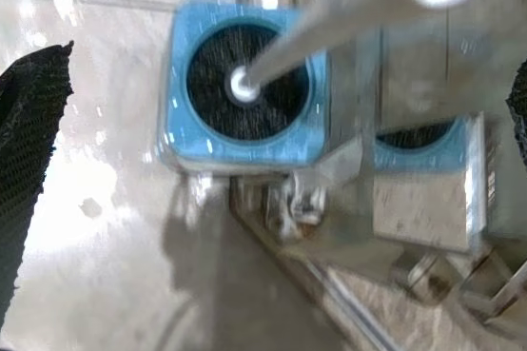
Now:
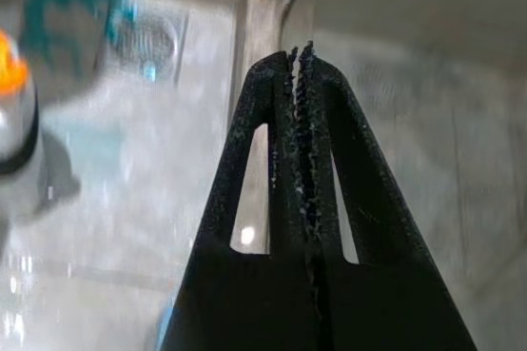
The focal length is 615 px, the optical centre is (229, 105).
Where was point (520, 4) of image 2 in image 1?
out of view
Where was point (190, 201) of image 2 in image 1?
out of view
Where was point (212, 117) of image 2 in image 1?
out of view
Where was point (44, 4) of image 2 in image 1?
out of view
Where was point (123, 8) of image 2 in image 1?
out of view
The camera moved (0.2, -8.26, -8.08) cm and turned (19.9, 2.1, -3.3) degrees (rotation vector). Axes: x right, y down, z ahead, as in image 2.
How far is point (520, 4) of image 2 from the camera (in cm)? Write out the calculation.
Same point in image 1: out of view, so can't triangulate
Depth by eye ~ 73.8 cm
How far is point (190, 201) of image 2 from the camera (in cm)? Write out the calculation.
Same point in image 1: out of view, so can't triangulate
Depth by eye ~ 69.8 cm
